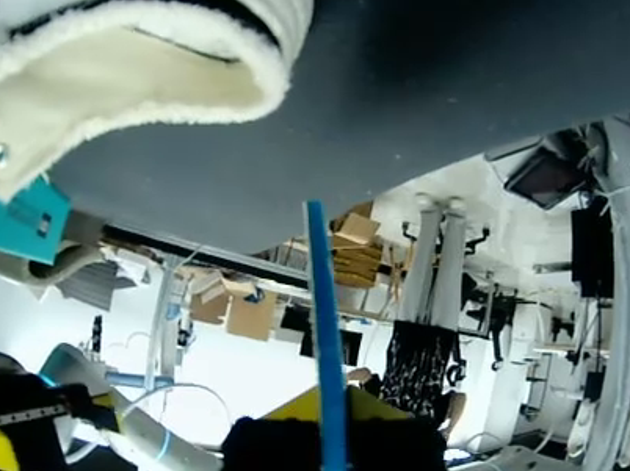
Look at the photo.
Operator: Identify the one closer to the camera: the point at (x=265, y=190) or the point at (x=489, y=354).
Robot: The point at (x=265, y=190), by the look of it.
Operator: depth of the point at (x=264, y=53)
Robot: Approximately 0.3 feet.
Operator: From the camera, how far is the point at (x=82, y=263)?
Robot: That's 6.2 feet.
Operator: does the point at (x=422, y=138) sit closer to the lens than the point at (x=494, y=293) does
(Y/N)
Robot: Y
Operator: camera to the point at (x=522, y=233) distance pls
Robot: Roughly 6.8 feet from the viewpoint.
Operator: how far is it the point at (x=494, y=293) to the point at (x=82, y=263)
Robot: Looks like 13.2 feet.
